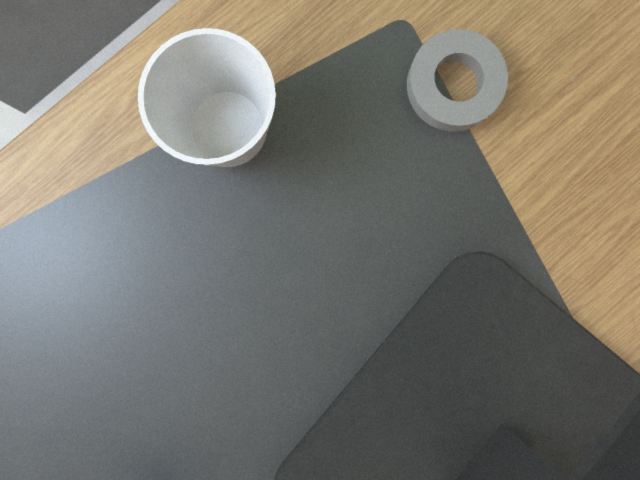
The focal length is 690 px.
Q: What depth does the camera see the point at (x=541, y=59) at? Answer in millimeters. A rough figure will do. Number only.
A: 463
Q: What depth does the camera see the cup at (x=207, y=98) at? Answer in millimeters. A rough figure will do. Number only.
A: 457
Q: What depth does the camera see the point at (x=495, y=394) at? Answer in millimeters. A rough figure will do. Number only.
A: 441
